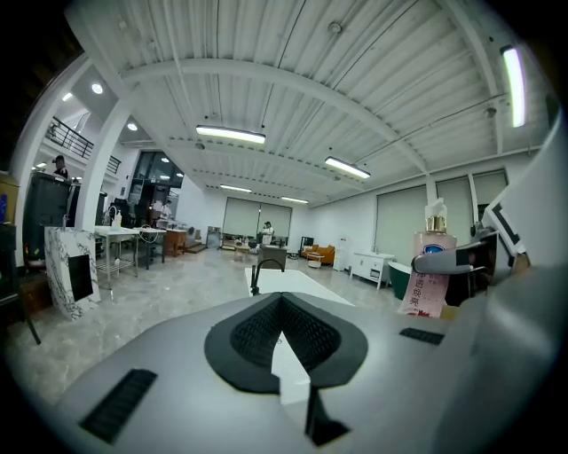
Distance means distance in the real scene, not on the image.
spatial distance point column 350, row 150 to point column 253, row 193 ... 402 centimeters
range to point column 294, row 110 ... 170 centimeters
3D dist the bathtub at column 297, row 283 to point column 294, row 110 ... 246 centimeters
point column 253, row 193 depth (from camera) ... 546 centimeters
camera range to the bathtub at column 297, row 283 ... 133 centimeters
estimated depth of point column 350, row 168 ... 258 centimeters
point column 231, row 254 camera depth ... 542 centimeters
